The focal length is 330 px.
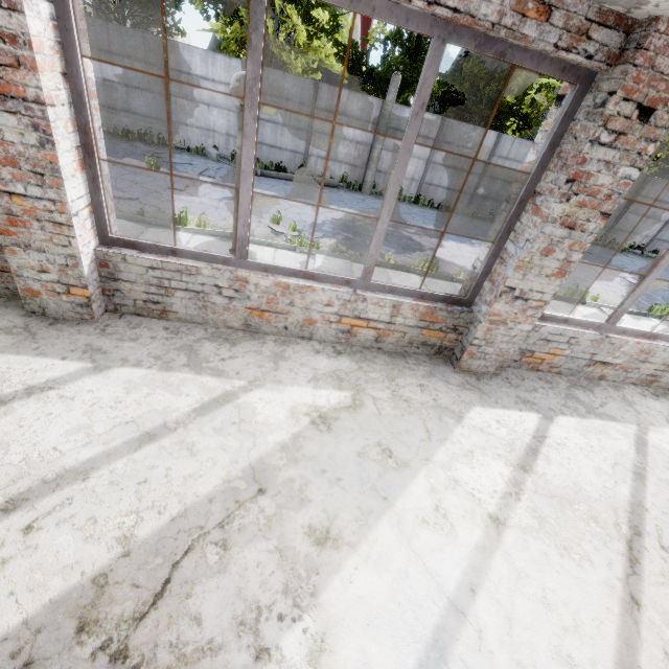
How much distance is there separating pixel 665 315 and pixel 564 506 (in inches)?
494

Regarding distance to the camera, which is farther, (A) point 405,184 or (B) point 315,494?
(A) point 405,184

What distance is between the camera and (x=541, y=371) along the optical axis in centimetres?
441

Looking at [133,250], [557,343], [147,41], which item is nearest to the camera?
[133,250]

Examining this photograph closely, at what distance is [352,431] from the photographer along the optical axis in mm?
2947

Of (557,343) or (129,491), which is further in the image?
(557,343)

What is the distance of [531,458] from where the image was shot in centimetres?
316

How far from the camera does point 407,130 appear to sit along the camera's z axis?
277cm

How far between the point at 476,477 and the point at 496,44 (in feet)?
11.1

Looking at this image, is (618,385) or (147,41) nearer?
(618,385)

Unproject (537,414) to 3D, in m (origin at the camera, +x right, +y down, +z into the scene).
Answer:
(2.25, 0.89, 3.71)

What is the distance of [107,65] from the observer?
44.1 ft

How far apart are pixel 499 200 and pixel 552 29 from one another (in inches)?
694

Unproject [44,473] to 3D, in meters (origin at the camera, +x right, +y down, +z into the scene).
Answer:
(-1.85, 0.88, 2.13)

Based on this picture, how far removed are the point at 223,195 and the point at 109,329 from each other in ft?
30.0

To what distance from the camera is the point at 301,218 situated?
10984mm

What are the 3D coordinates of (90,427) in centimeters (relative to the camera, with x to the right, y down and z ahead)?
(-178, 68, 244)

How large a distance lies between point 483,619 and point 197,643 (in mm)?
1639

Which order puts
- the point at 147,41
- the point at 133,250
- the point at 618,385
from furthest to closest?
the point at 147,41 → the point at 618,385 → the point at 133,250

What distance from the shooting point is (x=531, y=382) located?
13.8 ft

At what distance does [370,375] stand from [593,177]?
2.62m

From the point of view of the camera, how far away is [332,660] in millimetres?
1731

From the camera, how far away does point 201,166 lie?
1302cm
